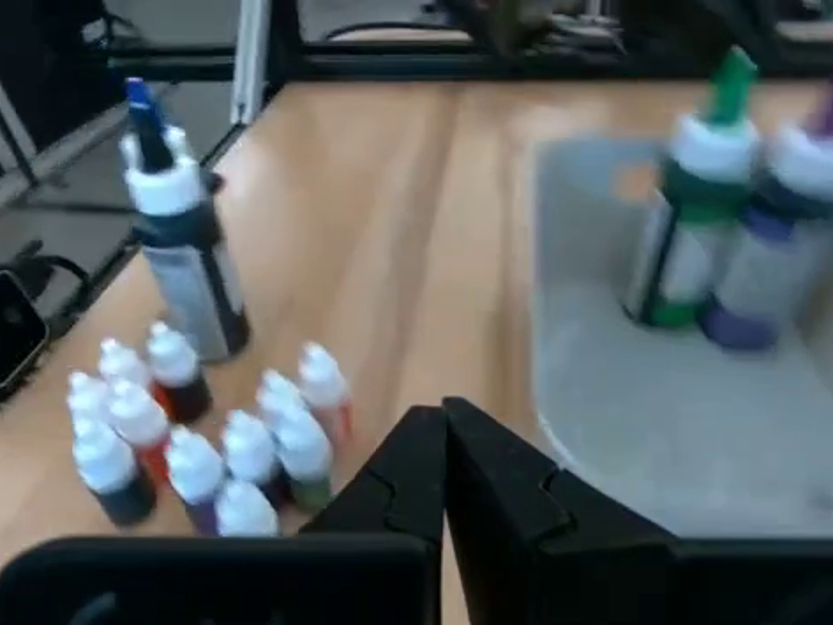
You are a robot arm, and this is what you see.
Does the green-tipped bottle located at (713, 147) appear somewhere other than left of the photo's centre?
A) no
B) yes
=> B
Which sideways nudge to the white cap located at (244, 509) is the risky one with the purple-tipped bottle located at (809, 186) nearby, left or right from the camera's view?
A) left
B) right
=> B
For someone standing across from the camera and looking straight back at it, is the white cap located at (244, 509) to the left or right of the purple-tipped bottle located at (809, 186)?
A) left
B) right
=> B
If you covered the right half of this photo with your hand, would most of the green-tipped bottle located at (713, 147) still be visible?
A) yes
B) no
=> B
